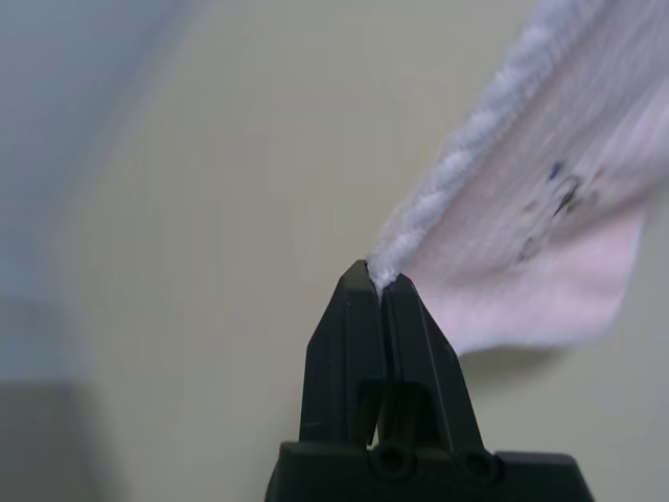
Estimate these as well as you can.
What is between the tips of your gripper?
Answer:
A corner of the cloth
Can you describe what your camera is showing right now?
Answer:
A black gripper is pinching the corner of a pale pinkish cloth above a plain beige surface, with a blurry bluish-grey area at the left.
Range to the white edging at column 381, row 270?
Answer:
Roughly 0.113 meters.
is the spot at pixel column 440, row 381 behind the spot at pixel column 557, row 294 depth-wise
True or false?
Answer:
false
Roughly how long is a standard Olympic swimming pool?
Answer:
An Olympic swimming pool is 50 metres long.
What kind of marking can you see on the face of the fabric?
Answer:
A small dark design
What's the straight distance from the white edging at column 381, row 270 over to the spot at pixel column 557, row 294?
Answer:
Estimated: 0.124 meters.
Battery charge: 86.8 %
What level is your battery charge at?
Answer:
My battery charge is at 86.8 %.
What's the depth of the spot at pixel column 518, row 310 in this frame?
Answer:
Close to 0.192 meters.
